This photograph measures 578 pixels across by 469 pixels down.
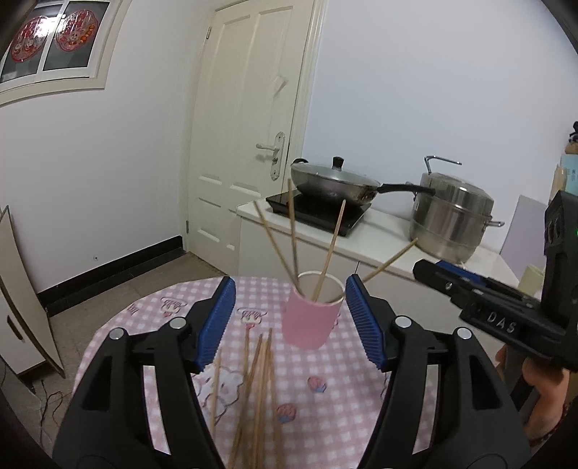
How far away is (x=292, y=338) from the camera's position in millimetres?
320

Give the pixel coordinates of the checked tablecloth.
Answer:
(325,397)

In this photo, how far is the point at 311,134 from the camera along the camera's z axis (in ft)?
3.30

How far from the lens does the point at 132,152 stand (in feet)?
3.78

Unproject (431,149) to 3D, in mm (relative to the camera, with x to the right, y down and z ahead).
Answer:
(588, -308, 764)

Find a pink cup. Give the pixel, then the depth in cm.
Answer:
(312, 317), 28.9 cm

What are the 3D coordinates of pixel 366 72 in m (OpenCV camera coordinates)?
(0.338, -0.676, 0.796)

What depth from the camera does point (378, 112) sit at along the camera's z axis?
830mm

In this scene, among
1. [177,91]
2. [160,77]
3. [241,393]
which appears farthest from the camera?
[177,91]

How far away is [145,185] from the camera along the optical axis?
52.18 inches

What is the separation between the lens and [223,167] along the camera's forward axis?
4.381 feet

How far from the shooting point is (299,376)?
0.27m

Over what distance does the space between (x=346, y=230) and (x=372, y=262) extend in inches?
4.49

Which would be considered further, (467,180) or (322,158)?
(322,158)

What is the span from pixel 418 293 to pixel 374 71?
903mm

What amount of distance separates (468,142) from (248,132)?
1.12 meters

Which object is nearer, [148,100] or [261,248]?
[261,248]

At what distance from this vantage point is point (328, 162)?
1.01 metres

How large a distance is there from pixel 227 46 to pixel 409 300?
1658 millimetres
